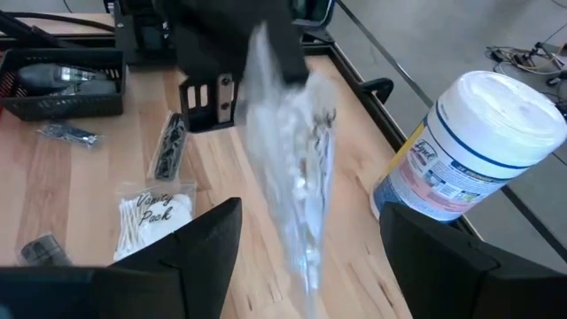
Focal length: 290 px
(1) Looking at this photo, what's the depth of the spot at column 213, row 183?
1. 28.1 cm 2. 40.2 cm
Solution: 2.
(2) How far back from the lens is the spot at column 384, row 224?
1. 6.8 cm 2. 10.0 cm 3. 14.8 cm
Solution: 2.
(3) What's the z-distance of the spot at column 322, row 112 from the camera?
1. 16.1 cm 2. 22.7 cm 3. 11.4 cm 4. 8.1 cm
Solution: 3.
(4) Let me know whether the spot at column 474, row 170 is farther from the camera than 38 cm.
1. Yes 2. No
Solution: 2.
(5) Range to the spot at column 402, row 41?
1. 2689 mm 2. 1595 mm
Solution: 1.
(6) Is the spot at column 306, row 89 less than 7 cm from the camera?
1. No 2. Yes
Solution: 1.
